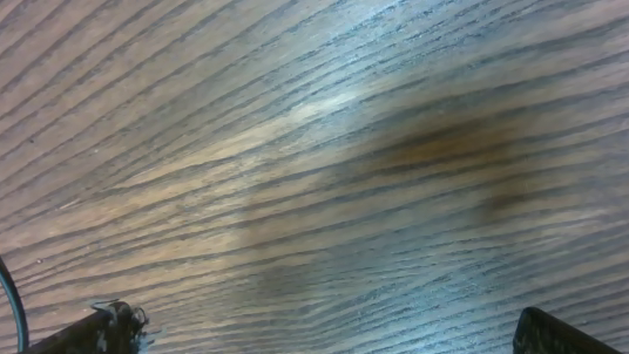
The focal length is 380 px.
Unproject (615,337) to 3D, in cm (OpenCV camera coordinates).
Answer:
(10.4, 5.5, 12.4)

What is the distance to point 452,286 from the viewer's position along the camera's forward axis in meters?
0.135

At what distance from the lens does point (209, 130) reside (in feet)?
0.485

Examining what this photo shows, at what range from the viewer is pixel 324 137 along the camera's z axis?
13.7 centimetres

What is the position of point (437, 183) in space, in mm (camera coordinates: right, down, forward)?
(42, 2, 130)

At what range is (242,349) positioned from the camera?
0.541 ft

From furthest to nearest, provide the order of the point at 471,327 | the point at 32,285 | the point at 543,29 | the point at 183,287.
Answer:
the point at 32,285 > the point at 183,287 > the point at 471,327 > the point at 543,29

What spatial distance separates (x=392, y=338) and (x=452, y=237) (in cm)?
4.7

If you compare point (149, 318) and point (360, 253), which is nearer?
point (360, 253)

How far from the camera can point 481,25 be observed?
11.7cm

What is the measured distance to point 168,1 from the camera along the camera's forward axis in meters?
0.142

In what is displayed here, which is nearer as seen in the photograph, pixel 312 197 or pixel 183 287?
pixel 312 197

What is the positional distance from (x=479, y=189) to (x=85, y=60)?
6.23 inches

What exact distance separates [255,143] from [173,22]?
5.3cm

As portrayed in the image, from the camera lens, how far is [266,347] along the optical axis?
16.1cm

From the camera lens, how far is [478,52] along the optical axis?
4.66 inches

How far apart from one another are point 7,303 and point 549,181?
25.1 cm

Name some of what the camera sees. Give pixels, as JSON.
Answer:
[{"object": "thin dark strand", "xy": [11, 292]}]
